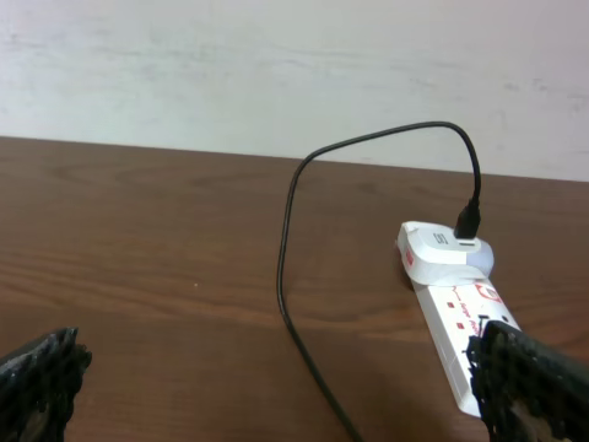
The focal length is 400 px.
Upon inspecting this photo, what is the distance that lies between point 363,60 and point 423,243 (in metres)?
0.310

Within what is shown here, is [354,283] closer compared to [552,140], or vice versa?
[354,283]

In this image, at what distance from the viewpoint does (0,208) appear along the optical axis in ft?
1.430

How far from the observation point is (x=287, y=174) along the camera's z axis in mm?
559

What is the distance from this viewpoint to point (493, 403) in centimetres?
8.4

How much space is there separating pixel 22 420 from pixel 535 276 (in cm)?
45.9

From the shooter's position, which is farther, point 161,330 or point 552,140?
point 552,140

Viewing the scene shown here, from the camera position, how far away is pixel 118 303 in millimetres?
325

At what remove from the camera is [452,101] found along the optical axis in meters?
0.574

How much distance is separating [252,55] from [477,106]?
0.326 metres

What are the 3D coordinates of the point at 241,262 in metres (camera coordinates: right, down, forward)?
(-0.053, 0.040, 0.386)

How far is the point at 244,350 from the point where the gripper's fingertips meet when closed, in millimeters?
214

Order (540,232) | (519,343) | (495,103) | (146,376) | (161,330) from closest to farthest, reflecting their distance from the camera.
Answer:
(519,343)
(146,376)
(161,330)
(540,232)
(495,103)

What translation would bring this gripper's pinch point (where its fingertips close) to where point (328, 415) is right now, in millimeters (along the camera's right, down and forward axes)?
(28, 92, 165)

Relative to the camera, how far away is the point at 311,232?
440 mm

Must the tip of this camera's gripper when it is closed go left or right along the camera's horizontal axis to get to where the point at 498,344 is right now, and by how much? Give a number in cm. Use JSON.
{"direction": "right", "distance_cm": 4.9}

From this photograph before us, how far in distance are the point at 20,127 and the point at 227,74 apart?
33.8 centimetres

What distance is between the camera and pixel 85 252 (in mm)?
378

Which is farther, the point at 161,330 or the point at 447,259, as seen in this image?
the point at 447,259

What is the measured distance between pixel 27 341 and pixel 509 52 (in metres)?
0.632

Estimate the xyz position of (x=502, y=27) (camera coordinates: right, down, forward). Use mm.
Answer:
(267, -249, 526)

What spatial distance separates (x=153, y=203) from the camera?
0.469 metres

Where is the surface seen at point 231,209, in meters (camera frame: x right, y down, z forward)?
(-0.076, -0.014, 0.468)

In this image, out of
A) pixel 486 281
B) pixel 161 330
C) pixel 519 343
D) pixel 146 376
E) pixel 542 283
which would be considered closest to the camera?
pixel 519 343

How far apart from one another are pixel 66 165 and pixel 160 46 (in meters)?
0.211

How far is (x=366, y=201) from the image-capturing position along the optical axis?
1.656 ft

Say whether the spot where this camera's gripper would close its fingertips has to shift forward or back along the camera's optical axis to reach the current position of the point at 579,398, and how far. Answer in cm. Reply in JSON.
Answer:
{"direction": "back", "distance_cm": 2.9}
